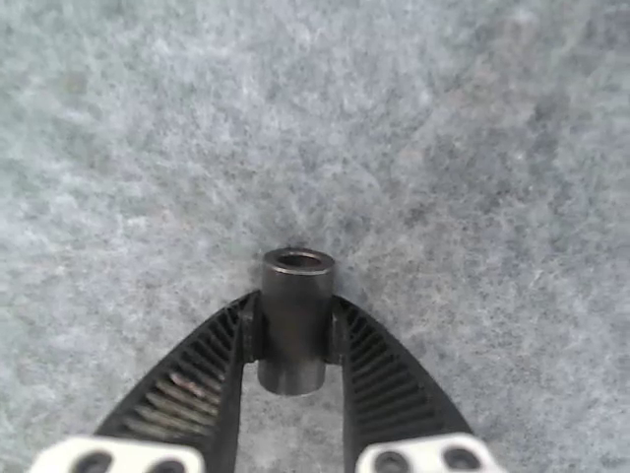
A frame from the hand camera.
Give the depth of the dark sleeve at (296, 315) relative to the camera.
around 10.7 cm
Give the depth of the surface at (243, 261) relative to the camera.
around 11.6 cm
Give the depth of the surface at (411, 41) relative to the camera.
around 10.3 cm
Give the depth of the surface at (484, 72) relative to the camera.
around 10.5 cm
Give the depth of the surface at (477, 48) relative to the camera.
around 10.4 cm
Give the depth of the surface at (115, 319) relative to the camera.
around 11.9 cm
